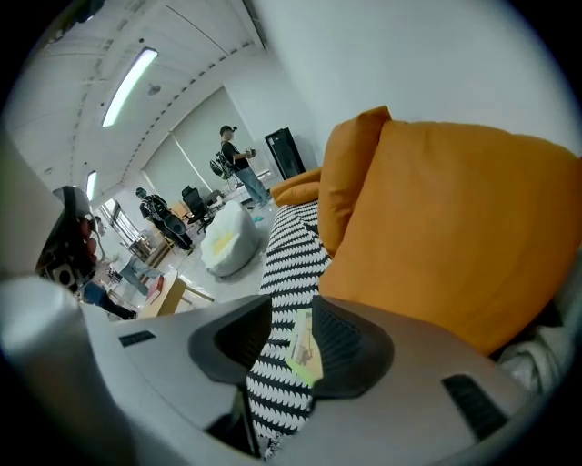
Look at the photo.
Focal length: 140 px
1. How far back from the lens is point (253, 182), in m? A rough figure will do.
2.2
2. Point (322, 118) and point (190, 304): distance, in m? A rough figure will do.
2.4
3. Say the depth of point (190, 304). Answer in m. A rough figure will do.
1.2
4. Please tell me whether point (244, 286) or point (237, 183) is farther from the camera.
point (237, 183)
